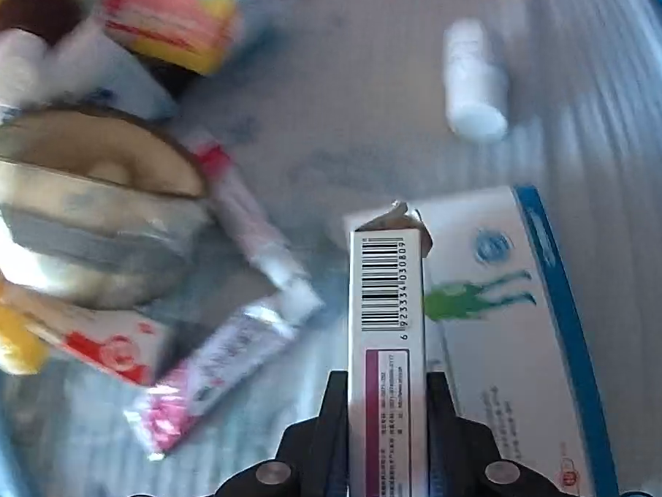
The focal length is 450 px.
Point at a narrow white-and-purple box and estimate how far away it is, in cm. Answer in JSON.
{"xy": [386, 392], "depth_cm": 10.3}
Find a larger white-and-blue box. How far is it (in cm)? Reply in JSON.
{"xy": [512, 324], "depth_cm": 13.6}
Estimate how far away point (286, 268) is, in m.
0.160
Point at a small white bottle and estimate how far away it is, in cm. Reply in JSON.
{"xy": [473, 83], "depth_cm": 16.9}
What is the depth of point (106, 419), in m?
0.149
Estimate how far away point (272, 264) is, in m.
0.159
